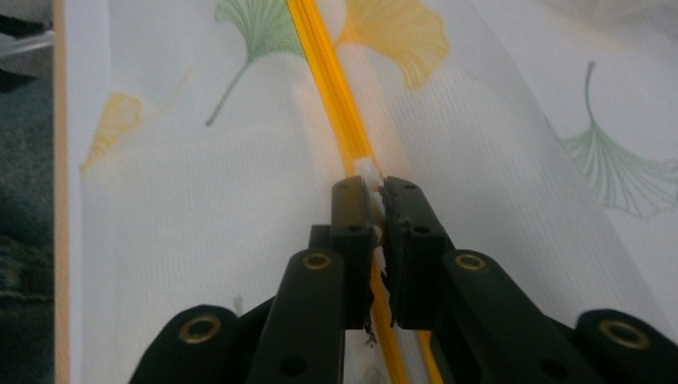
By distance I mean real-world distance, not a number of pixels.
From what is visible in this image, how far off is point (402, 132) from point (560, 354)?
4.37 inches

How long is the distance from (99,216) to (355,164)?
0.333ft

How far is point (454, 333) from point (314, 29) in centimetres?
14.4

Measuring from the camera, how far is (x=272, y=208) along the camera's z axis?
120 mm

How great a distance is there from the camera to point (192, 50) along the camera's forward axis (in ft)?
0.529

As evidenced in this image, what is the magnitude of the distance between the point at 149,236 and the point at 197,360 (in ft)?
0.312

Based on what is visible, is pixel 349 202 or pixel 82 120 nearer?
pixel 349 202

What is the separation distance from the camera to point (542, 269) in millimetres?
123

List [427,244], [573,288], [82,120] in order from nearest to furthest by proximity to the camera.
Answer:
1. [427,244]
2. [573,288]
3. [82,120]

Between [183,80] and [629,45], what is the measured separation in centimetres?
20.4

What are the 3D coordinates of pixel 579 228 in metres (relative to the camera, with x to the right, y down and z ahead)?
(0.089, 0.013, 0.128)

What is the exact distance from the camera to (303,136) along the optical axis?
0.424 ft

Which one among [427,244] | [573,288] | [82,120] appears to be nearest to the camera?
[427,244]

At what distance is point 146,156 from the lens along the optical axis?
143 mm

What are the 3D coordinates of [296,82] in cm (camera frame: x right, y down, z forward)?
(-1.8, -4.6, 14.6)

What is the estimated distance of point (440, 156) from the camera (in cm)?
14.3

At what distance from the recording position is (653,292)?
0.117 metres

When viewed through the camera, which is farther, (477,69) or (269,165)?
(477,69)

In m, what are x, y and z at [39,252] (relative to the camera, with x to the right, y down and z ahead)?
(-0.179, 0.036, 0.206)

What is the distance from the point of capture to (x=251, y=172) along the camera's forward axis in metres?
0.136

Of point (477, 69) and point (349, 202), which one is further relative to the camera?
point (477, 69)

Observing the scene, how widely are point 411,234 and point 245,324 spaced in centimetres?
3.7

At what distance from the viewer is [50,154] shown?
0.237 m
